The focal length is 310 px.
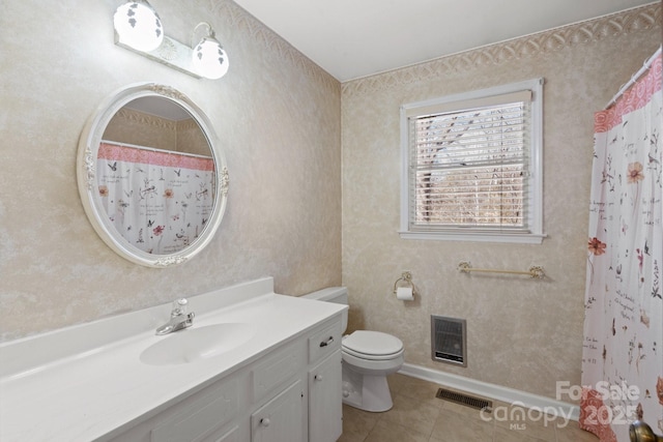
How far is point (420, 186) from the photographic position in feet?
8.31

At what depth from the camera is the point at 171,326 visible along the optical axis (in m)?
1.34

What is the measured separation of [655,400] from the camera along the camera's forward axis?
1182 mm

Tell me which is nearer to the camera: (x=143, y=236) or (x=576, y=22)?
(x=143, y=236)

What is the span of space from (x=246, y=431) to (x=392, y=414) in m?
1.30

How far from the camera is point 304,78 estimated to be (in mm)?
2336

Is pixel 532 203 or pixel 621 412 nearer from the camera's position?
pixel 621 412

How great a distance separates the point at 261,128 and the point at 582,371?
2.49m

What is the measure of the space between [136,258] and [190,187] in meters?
0.41

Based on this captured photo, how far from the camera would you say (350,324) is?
2801 millimetres

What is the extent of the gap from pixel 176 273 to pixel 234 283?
35cm

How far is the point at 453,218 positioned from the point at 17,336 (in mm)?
2421

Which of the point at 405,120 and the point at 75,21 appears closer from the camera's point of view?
the point at 75,21

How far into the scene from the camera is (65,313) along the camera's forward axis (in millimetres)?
1124

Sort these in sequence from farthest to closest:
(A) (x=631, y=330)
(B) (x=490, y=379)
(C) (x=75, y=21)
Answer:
(B) (x=490, y=379) > (A) (x=631, y=330) > (C) (x=75, y=21)

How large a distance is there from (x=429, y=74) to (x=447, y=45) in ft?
0.82

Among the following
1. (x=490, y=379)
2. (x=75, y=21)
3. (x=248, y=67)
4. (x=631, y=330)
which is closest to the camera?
(x=75, y=21)

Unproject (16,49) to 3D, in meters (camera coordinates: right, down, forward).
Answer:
(-1.01, -0.55, 1.01)

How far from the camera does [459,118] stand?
237 centimetres

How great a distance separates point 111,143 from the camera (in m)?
1.24

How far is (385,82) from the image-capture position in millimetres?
2625

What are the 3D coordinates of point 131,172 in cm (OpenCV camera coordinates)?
(-84, -20, 132)

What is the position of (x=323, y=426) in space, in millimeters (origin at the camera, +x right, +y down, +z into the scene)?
(-39, 1032, 1576)
